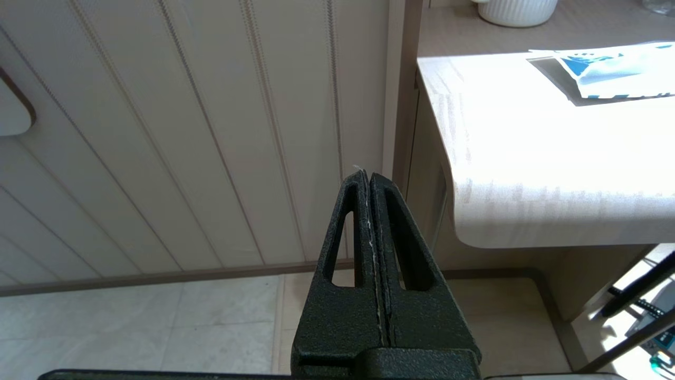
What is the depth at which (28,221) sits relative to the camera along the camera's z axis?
0.91 metres

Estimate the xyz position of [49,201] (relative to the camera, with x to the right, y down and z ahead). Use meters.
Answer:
(-0.718, 0.024, 0.843)

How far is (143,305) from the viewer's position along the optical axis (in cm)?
112.5

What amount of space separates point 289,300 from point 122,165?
0.61 metres

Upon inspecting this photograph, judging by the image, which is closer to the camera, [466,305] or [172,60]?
[172,60]

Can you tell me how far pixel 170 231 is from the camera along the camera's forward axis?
948mm

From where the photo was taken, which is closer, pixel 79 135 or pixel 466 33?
pixel 466 33

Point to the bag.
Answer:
(607, 71)

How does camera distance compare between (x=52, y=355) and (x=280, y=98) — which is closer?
(x=280, y=98)

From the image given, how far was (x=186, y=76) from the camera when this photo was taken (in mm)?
588

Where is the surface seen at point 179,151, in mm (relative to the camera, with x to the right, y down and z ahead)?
(-334, -86, 721)

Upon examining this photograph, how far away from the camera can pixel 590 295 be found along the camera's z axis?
85.8 cm

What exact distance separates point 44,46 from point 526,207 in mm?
728

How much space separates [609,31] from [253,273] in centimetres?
105.7

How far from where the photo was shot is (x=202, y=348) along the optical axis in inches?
40.25

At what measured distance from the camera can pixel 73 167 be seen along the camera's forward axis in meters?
0.75

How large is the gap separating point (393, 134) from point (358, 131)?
9.2 centimetres

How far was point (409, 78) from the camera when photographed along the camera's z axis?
487 mm
